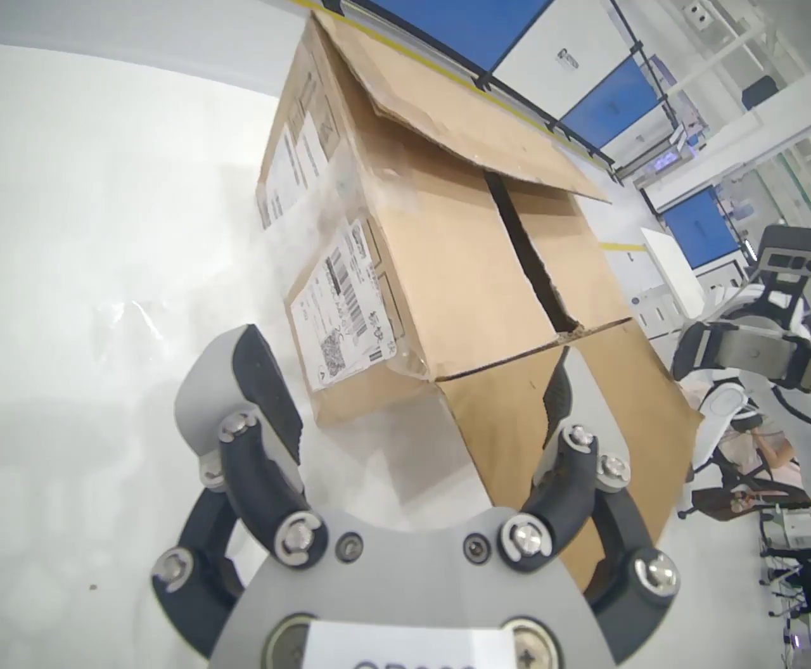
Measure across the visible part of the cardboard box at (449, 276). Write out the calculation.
Real size ≈ 43.3 cm
Edges: (257, 189), (668, 376)
Apparent size = √((668 - 257)² + (376 - 189)²) = 452 px
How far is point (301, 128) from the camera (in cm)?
19.2
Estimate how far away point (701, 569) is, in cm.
198.7
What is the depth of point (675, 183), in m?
4.938
